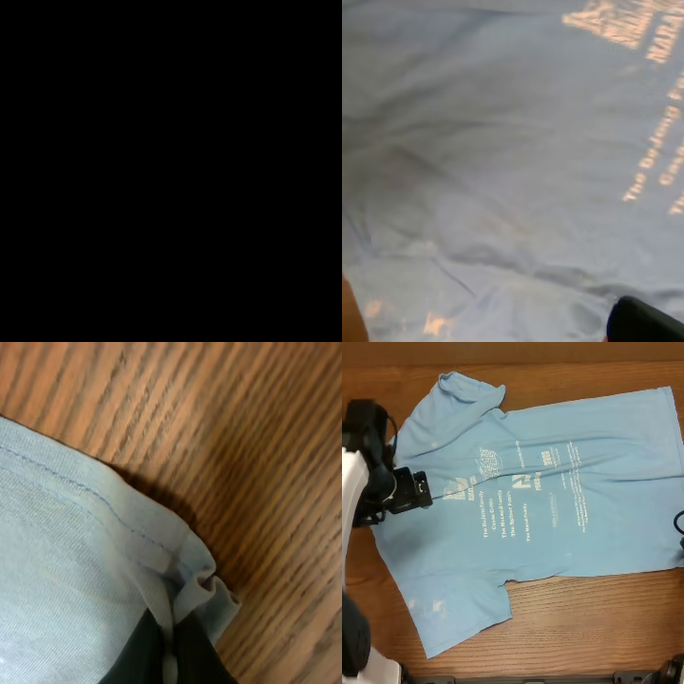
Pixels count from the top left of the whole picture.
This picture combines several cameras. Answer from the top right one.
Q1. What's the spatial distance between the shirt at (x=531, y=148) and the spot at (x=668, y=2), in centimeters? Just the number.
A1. 11.1

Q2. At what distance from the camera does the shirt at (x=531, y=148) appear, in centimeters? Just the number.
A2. 23.9

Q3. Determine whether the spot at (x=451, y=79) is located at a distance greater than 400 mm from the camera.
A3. no

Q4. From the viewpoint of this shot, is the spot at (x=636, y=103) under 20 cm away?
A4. no

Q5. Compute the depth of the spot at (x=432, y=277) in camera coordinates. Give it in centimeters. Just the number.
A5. 26.3

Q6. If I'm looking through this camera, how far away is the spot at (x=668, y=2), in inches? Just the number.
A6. 8.8

